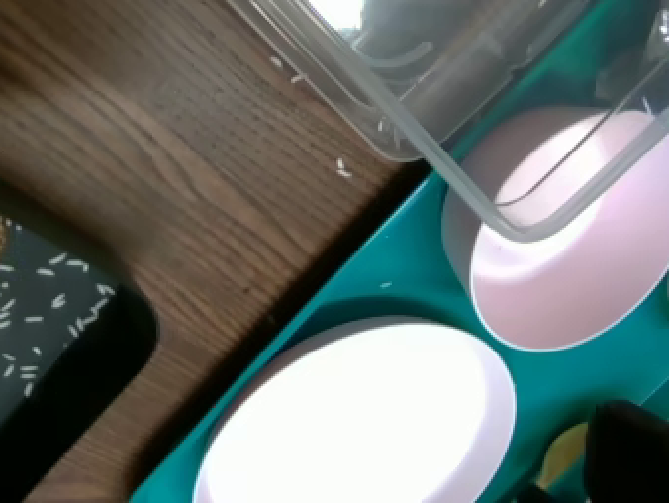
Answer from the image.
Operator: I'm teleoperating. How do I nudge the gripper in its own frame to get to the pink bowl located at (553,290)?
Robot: right: 5.6 in, then down: 4.6 in, then forward: 8.1 in
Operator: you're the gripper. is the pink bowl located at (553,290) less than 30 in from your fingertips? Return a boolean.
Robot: true
